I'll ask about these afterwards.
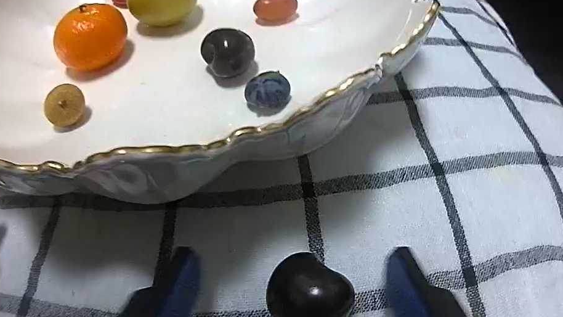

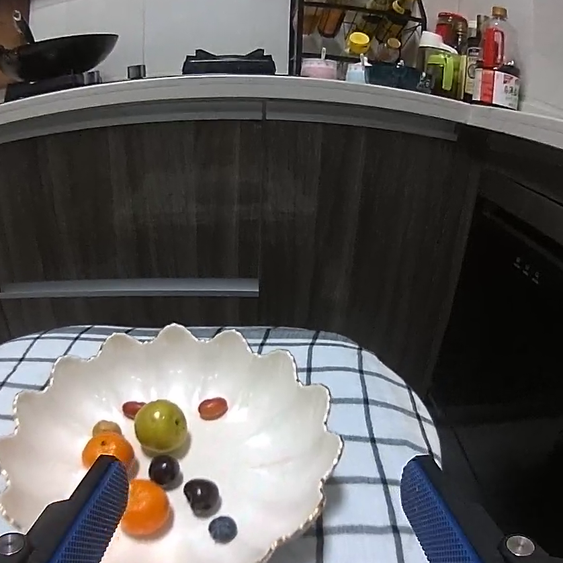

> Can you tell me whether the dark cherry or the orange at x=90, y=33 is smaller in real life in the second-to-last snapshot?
dark cherry
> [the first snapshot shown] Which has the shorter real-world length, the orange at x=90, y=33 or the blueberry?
blueberry
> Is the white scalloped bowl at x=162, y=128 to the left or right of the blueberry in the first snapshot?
left
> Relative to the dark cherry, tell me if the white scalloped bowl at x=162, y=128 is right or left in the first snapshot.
left
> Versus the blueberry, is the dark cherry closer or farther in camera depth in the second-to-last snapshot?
closer
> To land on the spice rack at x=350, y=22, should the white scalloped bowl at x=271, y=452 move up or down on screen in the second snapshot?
up
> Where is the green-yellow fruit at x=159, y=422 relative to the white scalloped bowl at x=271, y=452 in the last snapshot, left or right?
left
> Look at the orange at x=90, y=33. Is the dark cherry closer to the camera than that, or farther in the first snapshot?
closer
